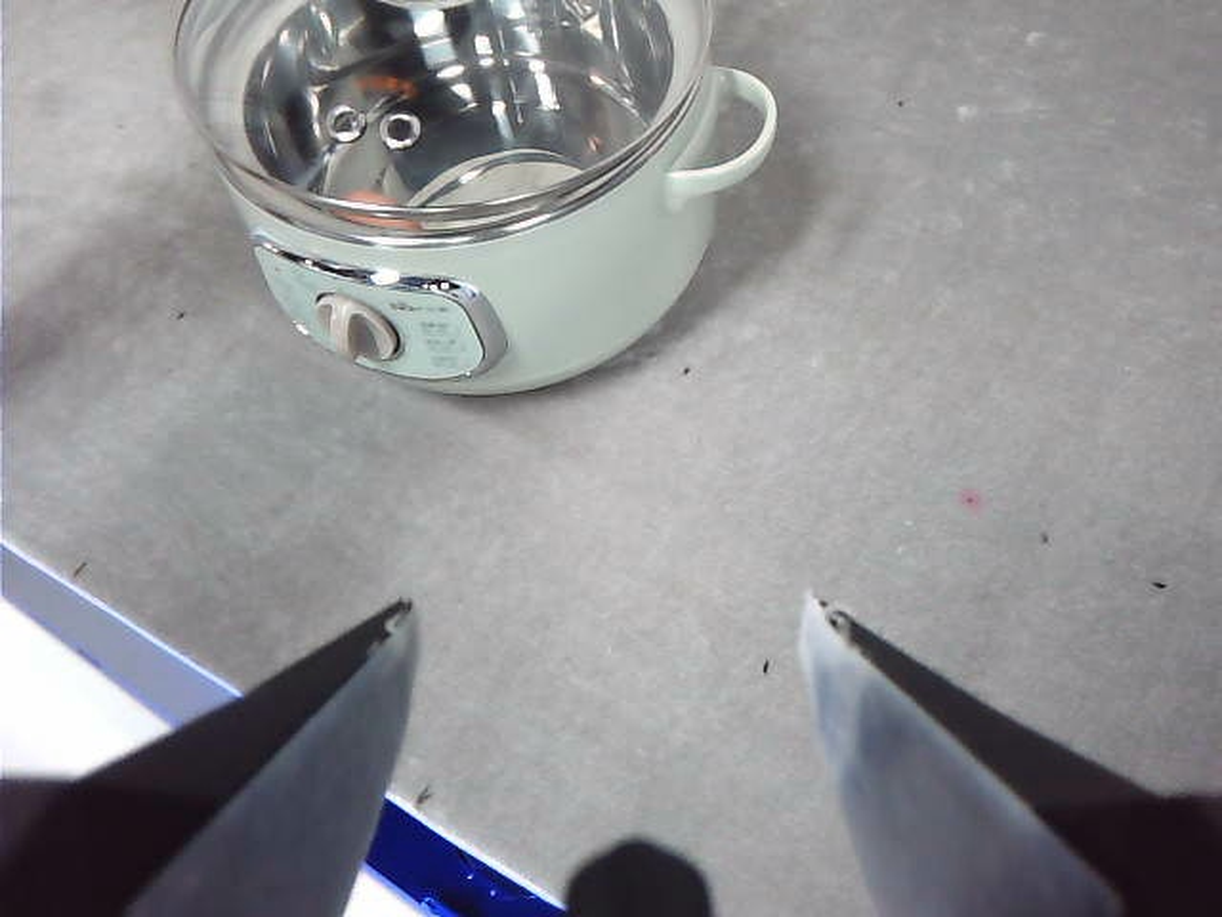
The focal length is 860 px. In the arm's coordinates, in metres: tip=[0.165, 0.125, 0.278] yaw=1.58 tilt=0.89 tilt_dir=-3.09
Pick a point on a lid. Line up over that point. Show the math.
Lid: pixel (573, 96)
Spot straight below the gripper: (652, 828)
Gap right in the image: about -0.041 m
Gap up in the image: about 0.368 m
Image right, in the arm's axes = (cos(yaw), sin(yaw)) = (cos(1.58), sin(1.58)) = (-0.009, 1.000)
Image up, in the arm's axes = (-sin(yaw), cos(yaw)) = (-1.000, -0.009)
Move = gap right * image right + gap up * image up = -0.041 * (-0.009, 1.000) + 0.368 * (-1.000, -0.009) = (-0.368, -0.044) m
Goal = tip + move = (0.165, 0.125) + (-0.368, -0.044) = (-0.203, 0.081) m
Length of the move = sqrt((-0.368)^2 + (-0.044)^2) = 0.371 m
Lined up already (within 0.02 m)? 0.371 >= 0.02, so no
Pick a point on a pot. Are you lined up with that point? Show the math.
Pot: pixel (573, 287)
Spot straight below the gripper: (652, 828)
Gap right in the image: about -0.033 m
Gap up in the image: about 0.212 m
Image right, in the arm's axes = (cos(yaw), sin(yaw)) = (cos(1.58), sin(1.58)) = (-0.009, 1.000)
Image up, in the arm's axes = (-sin(yaw), cos(yaw)) = (-1.000, -0.009)
Move = gap right * image right + gap up * image up = -0.033 * (-0.009, 1.000) + 0.212 * (-1.000, -0.009) = (-0.212, -0.035) m
Goal = tip + move = (0.165, 0.125) + (-0.212, -0.035) = (-0.047, 0.090) m
Length of the move = sqrt((-0.212)^2 + (-0.035)^2) = 0.215 m
Lined up (within 0.02 m)? 0.215 >= 0.02, so no
